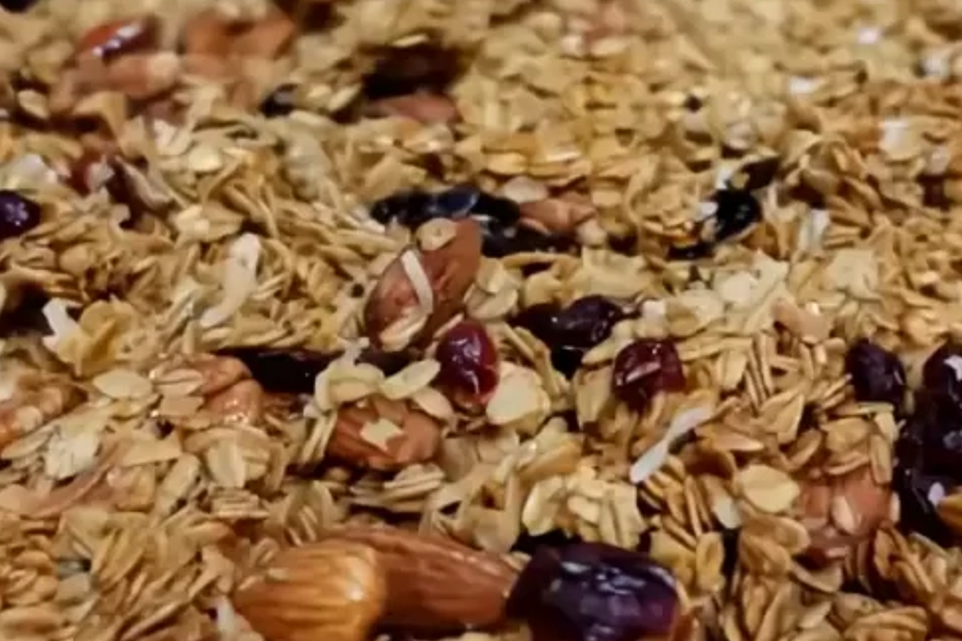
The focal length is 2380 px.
Prompt: Determine whether the dried cranberry at <594, 598> is located at a distance greater than 400mm from the camera.
Response: no

Prompt: Depth to pixel <863, 370>, please.
Response: 287mm

Prompt: How far into the scene is pixel <475, 487>, counting from the camera?
Response: 267mm

Prompt: I want to know how far pixel <586, 314> is from the camera.
Response: 296mm

